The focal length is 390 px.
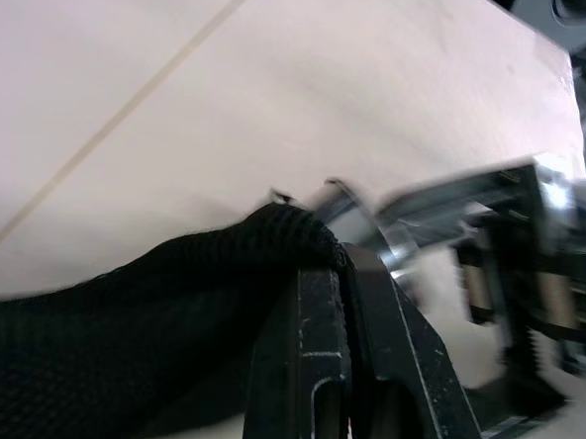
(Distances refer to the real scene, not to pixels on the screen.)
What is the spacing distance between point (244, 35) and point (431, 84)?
0.19m

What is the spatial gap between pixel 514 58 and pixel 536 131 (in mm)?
123

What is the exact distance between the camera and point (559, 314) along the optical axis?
0.12m

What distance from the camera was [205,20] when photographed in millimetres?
314

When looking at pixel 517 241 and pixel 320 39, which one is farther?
pixel 320 39

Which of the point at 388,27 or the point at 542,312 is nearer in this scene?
the point at 542,312

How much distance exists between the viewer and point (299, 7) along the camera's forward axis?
1.203 feet

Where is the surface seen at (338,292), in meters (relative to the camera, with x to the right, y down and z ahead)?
(0.008, 0.013, 0.072)

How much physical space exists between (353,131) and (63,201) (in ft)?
0.68

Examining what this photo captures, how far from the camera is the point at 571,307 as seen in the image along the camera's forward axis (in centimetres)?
11.6

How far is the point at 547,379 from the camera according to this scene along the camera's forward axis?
0.434 ft

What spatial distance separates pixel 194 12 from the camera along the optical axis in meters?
0.31

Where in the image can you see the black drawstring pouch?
(127, 314)

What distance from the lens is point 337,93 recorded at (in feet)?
1.06

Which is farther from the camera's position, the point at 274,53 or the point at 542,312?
the point at 274,53

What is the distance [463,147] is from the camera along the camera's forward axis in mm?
351

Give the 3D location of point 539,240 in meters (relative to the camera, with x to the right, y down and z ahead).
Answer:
(0.077, 0.007, 0.121)

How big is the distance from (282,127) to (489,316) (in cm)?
19.3
